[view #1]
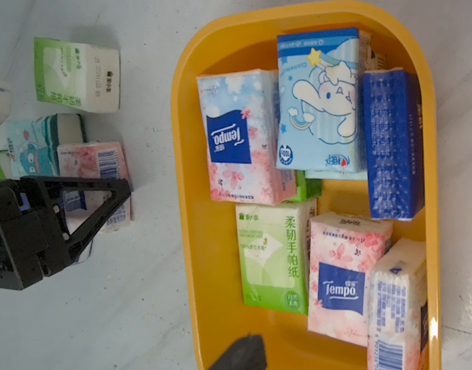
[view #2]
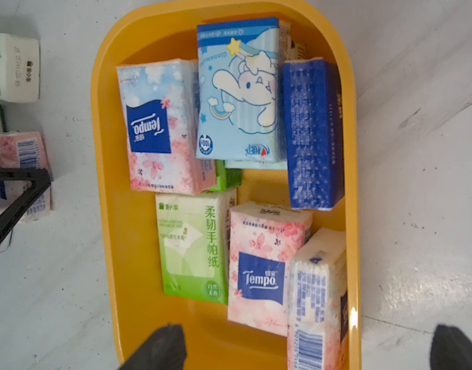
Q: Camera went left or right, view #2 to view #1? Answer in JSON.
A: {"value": "left"}
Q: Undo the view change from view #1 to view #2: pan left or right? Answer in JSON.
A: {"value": "left"}
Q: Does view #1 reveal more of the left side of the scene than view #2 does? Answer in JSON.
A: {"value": "yes"}
